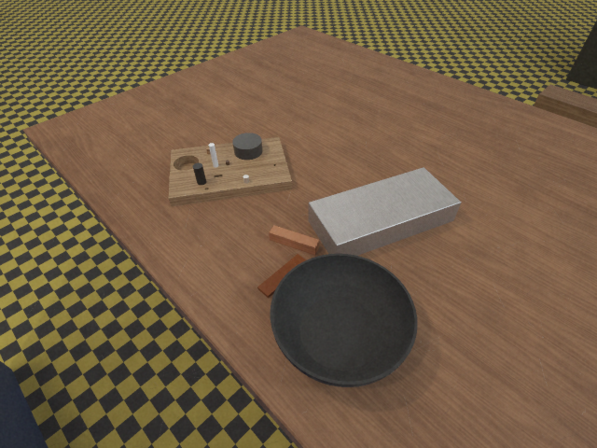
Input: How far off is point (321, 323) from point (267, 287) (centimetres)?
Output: 8 centimetres.
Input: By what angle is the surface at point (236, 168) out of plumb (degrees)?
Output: 90 deg.
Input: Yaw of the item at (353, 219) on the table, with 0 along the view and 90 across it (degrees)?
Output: 67 deg.
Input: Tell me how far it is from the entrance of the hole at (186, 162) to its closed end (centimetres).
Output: 2 centimetres.
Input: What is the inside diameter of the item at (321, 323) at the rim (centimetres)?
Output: 15 centimetres.
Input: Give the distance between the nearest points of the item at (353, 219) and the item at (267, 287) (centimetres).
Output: 3 centimetres.
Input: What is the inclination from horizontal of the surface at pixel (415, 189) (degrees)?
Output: 0 deg.
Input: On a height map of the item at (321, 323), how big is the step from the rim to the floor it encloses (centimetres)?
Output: 5 centimetres.
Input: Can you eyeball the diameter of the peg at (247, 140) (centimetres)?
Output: 5 centimetres.
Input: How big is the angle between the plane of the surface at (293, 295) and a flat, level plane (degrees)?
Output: 54 deg.
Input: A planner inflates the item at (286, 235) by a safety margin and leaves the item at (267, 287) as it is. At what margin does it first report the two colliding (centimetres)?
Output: 1 centimetre.
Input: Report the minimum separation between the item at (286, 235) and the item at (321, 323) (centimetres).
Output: 4 centimetres.
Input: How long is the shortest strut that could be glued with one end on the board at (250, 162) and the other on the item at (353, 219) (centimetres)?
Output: 8 centimetres.
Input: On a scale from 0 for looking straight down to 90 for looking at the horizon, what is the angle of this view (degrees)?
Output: 43 deg.
